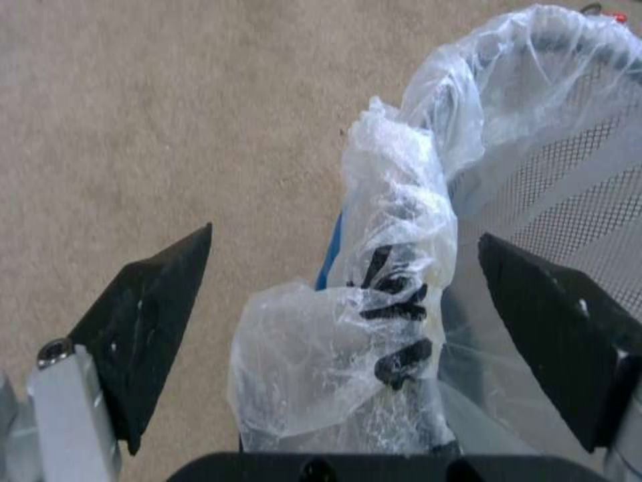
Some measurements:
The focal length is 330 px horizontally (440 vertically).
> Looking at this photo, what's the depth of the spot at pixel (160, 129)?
approximately 39.9 centimetres
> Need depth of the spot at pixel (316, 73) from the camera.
approximately 45.9 centimetres
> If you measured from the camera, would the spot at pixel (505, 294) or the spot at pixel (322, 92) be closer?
the spot at pixel (505, 294)
